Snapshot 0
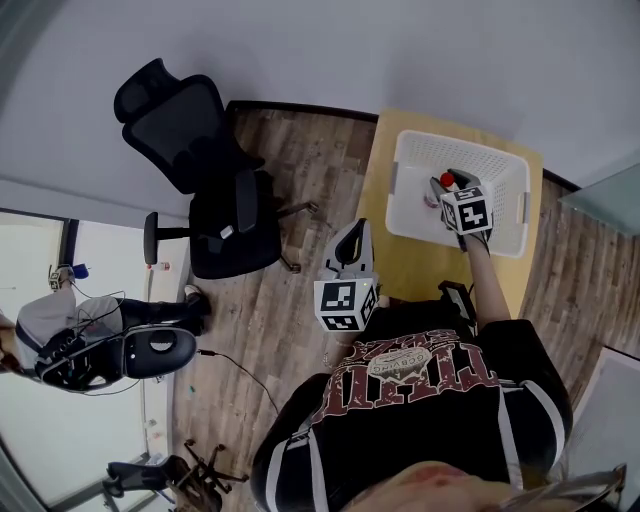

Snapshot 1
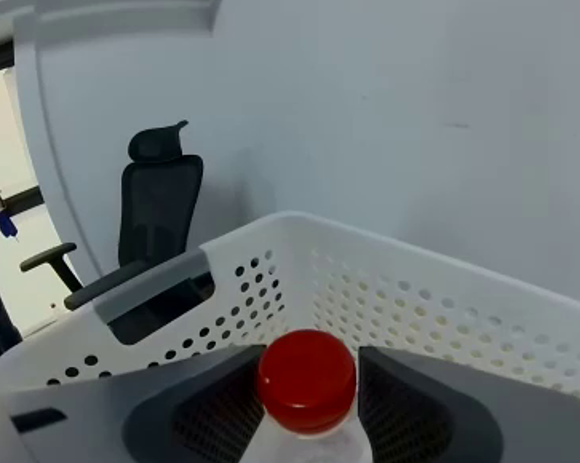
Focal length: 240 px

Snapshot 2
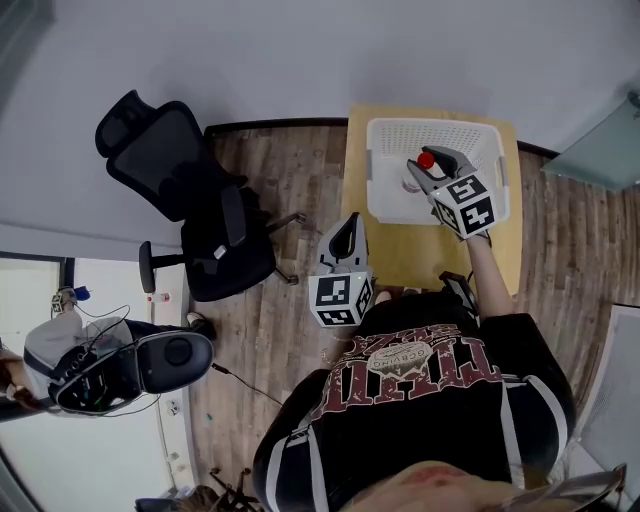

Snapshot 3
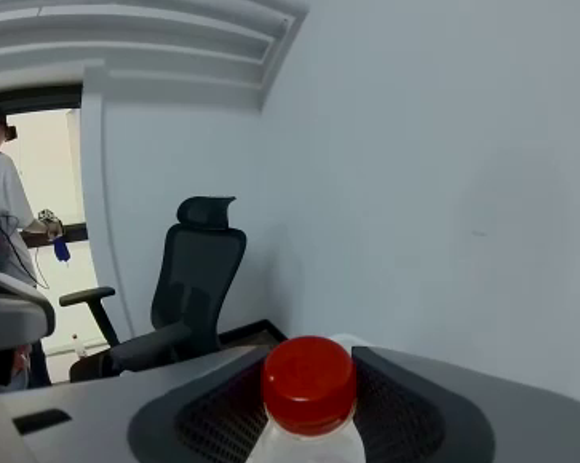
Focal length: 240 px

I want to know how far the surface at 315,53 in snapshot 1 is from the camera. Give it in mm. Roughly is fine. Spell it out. six hundred seventy millimetres
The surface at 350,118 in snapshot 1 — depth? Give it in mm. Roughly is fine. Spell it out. six hundred seventy-two millimetres
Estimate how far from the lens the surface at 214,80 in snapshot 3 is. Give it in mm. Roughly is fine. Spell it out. one thousand two hundred seventy-eight millimetres
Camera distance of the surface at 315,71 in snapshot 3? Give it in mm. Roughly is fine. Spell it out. nine hundred seventy-three millimetres
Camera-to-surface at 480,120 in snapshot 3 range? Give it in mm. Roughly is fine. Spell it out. four hundred seventy-eight millimetres
